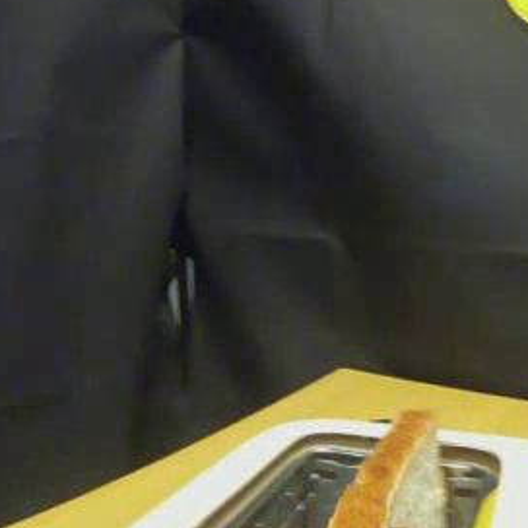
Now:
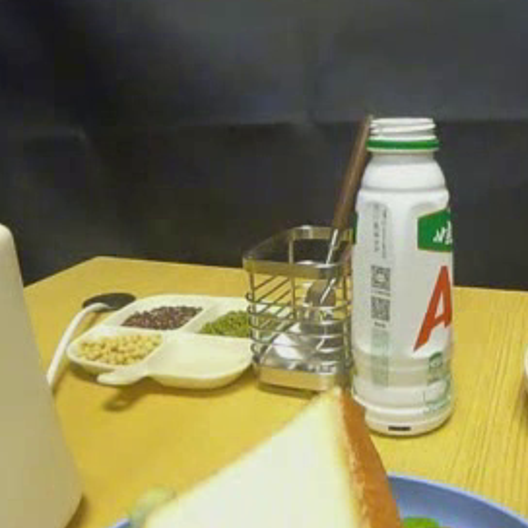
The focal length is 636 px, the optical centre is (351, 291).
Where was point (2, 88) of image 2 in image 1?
[239, 177]
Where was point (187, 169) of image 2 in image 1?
[457, 288]
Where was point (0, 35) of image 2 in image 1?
[238, 120]
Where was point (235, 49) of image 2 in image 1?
[518, 168]
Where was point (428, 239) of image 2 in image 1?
out of view
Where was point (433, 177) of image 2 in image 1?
out of view
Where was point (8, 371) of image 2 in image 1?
out of view
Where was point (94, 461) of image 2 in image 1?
out of view
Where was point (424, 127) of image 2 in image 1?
out of view
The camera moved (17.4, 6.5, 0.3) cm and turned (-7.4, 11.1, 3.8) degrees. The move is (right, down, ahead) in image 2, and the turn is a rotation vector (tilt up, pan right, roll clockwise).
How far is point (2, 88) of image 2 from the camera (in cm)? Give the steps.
In image 1: (239, 177)
Lens distortion: too large to triangulate
Depth by eye ≈ 77.5 cm
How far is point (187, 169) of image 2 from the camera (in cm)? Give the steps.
In image 1: (457, 288)
Lens distortion: too large to triangulate
Depth by eye ≈ 73.8 cm
